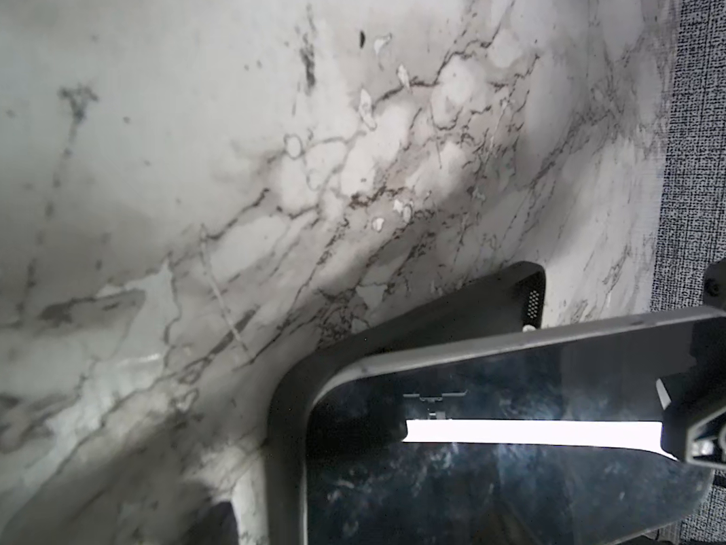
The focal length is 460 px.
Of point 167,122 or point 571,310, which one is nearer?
point 167,122

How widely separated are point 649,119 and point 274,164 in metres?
0.43

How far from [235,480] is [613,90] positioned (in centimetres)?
32.1

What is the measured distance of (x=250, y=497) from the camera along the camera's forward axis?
0.337 ft

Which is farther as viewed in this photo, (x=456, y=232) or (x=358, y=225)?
(x=456, y=232)

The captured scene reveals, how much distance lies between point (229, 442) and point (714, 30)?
65.6 cm

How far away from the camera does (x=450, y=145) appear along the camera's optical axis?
0.497ft

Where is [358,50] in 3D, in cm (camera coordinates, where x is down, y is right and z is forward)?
(-5.1, -0.1, 11.2)

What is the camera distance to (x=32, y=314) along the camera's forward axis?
0.216 feet

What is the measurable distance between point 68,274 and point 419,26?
0.357 feet

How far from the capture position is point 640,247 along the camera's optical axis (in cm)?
46.0

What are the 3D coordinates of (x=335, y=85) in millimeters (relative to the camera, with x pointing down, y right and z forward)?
(-41, -6, 108)

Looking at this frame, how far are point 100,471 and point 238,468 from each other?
3.0cm

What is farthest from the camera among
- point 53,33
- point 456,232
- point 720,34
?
point 720,34

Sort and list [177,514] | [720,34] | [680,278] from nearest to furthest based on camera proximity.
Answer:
[177,514] < [720,34] < [680,278]

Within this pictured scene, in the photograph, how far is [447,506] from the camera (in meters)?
0.12

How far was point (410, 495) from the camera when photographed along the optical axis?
4.44 inches

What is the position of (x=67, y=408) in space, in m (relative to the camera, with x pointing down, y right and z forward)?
(0.020, -0.046, 0.071)

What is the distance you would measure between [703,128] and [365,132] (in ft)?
1.96

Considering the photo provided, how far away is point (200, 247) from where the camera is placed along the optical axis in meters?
0.09

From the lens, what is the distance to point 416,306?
0.15 meters

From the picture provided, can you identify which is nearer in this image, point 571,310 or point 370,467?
point 370,467

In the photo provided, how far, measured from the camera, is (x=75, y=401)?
0.07m
